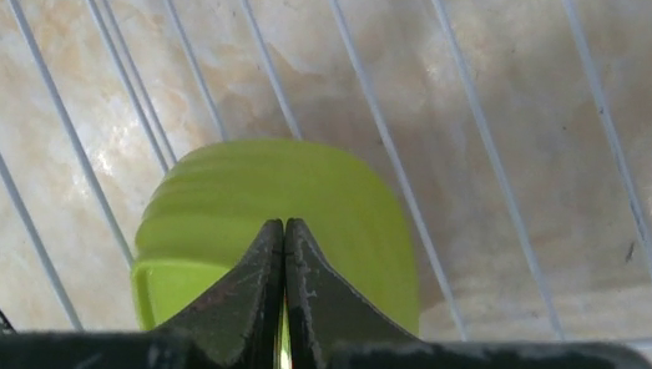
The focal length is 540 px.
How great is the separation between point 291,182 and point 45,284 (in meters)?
0.25

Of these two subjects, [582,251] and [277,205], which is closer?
[277,205]

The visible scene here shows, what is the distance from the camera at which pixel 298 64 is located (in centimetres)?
20.6

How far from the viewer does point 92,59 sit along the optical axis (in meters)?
0.25

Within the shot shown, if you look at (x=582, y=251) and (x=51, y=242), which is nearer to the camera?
(x=582, y=251)

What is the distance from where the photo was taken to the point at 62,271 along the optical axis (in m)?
0.33

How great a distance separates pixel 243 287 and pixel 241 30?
143 millimetres

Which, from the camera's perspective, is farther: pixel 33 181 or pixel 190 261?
pixel 33 181

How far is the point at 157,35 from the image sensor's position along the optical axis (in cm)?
23.1

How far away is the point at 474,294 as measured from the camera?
20.7cm

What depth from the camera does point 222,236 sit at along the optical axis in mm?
159

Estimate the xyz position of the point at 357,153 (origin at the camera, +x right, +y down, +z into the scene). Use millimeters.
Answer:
(12, -12, 208)

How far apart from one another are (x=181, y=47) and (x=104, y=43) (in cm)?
4.7

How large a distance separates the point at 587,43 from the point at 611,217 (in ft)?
0.18

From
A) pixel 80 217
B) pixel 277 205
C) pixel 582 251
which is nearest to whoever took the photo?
pixel 277 205

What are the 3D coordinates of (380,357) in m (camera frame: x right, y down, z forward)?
(0.003, 0.011, 0.034)

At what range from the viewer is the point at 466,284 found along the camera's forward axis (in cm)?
20.7

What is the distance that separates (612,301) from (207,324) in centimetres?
15.6

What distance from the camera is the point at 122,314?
0.31m

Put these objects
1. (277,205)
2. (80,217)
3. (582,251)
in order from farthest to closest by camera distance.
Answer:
(80,217) → (582,251) → (277,205)

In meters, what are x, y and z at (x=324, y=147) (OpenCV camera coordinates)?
(-0.001, -0.012, 0.177)

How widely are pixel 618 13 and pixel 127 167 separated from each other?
0.22 metres

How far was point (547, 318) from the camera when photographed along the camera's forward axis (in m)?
0.20
